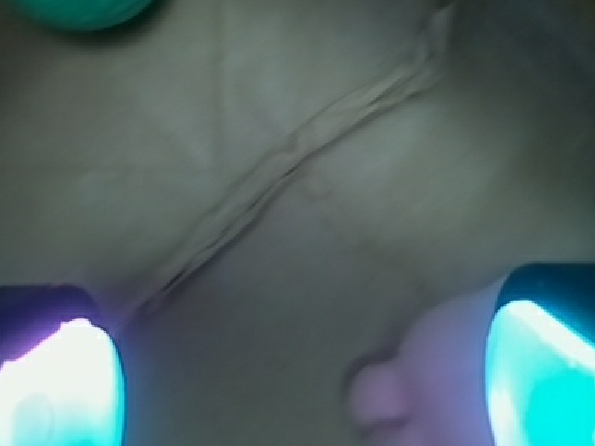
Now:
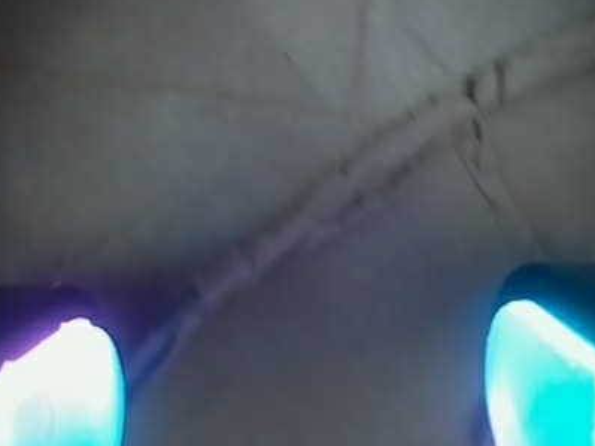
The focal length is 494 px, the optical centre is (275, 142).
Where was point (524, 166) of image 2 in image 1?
[342, 191]
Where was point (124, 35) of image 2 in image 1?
[52, 134]
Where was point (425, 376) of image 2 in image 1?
[297, 352]
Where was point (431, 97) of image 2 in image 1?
[271, 152]
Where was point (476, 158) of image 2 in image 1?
[308, 190]
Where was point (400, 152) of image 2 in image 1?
[255, 193]
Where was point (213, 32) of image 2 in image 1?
[116, 125]
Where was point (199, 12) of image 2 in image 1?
[104, 113]
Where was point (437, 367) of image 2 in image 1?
[304, 344]
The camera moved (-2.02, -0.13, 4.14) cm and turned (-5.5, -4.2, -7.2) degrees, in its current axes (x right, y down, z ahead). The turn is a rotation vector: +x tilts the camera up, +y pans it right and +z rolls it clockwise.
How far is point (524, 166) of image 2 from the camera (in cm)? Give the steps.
Match in image 1: (342, 191)
Lens distortion: small
With the camera's turn undone = (342, 191) rotated by (5.5, 4.2, 7.2) degrees = (375, 154)
Parallax in x = 375 - 524 = -149 px
Pixels from centre = 375 - 275 = 100 px
Depth = (focal length * move right - pixels from centre * move ahead) / parallax = (494 * (-2.02) - 100 * 4.14) / (-149) = (-997.88 - 414) / (-149) = -1411.88 / (-149) = 9.5 cm
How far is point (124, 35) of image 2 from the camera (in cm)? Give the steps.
Match in image 1: (52, 134)
Lens distortion: small
With the camera's turn undone = (52, 134) rotated by (5.5, 4.2, 7.2) degrees = (98, 62)
Parallax in y = 62 - 35 = 27 px
Pixels from centre = 62 - 142 = -80 px
Depth = (focal length * move down - pixels from centre * move ahead) / parallax = (494 * (-0.13) - (-80) * 4.14) / 27 = (-64.22 - (-331.2)) / 27 = 266.98 / 27 = 9.9 cm
